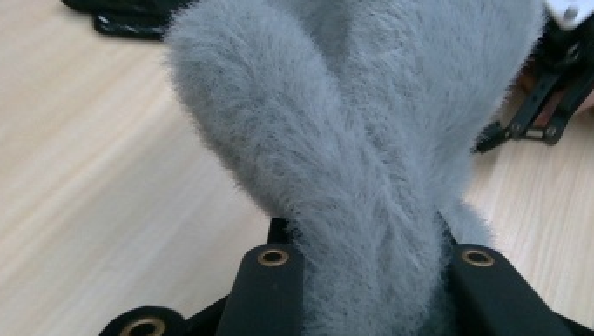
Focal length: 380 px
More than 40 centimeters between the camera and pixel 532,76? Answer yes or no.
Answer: No.
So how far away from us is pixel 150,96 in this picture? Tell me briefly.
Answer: 29.0 centimeters from the camera.
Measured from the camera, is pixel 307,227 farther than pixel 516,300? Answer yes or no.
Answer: Yes.
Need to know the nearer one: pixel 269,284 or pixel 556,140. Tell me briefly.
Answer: Pixel 269,284.
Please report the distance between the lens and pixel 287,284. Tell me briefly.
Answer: Its depth is about 6.7 centimeters.
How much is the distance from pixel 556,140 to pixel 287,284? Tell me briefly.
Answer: Around 26.1 centimeters, point to point.
